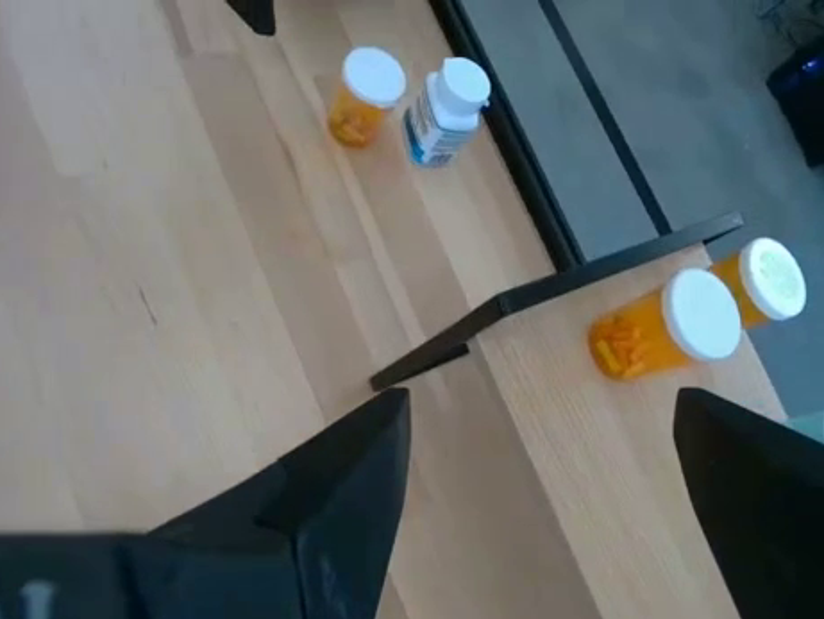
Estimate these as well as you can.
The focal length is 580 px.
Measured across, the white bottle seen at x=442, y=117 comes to 0.049 m.
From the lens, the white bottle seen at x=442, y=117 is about 0.438 m away.
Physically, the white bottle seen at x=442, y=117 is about 0.089 m in length.
